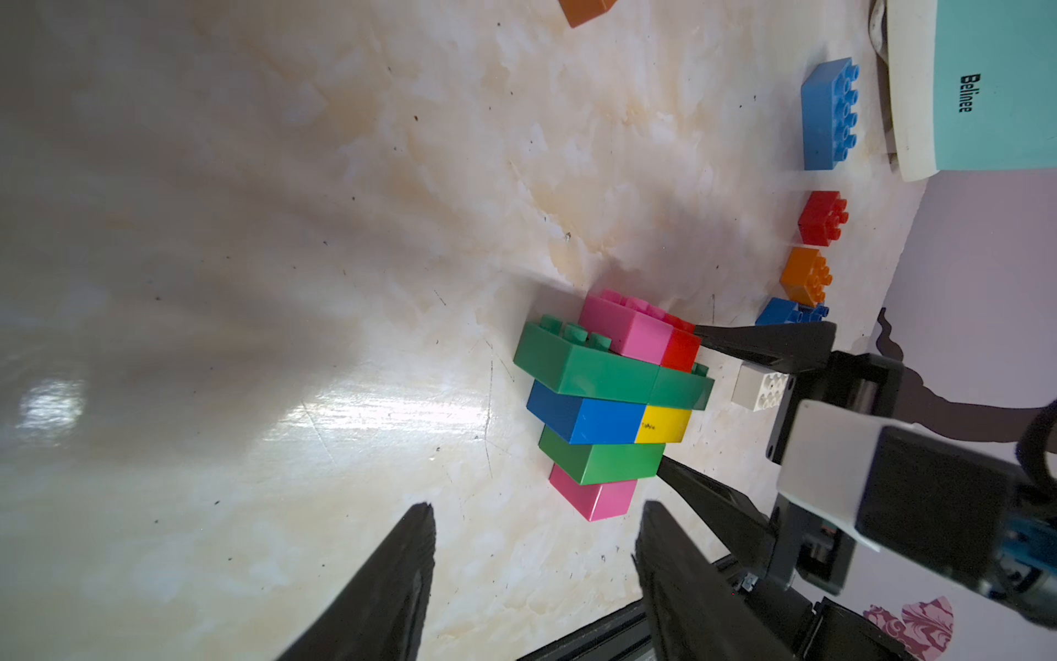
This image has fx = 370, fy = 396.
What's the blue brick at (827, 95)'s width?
4.2 centimetres
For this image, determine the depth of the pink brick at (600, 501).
18.0 centimetres
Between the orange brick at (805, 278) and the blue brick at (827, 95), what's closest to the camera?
the blue brick
